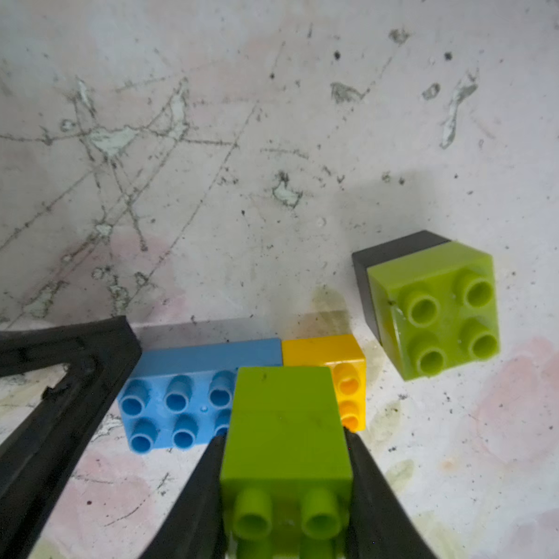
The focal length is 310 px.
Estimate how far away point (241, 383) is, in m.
0.103
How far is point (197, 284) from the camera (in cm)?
12.8
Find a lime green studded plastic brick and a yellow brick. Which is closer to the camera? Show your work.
Lime green studded plastic brick: at (287, 478), depth ≈ 7.8 cm
Yellow brick: at (333, 352), depth ≈ 12.9 cm
Compare the depths: 7.8 < 12.9
Closer: lime green studded plastic brick
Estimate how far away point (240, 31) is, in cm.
10.5
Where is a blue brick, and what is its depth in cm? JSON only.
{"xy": [175, 398], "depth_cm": 11.9}
